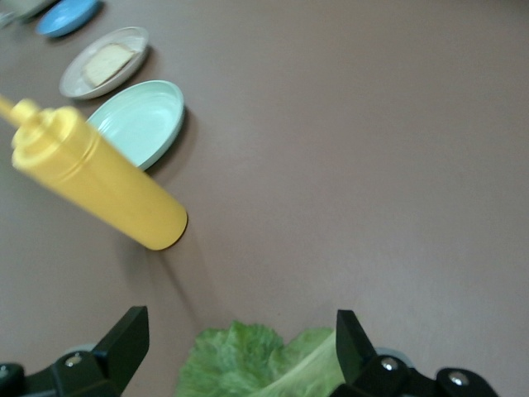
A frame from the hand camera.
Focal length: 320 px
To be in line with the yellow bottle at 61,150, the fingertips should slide 0.142 m left.
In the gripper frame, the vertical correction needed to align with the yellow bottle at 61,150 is 0.087 m up.
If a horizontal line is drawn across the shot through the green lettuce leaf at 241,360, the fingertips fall above it.
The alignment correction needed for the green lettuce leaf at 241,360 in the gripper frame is 0.009 m left and 0.082 m down.
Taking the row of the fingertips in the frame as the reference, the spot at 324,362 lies below it.
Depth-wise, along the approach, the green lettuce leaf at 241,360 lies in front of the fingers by 0.087 m.
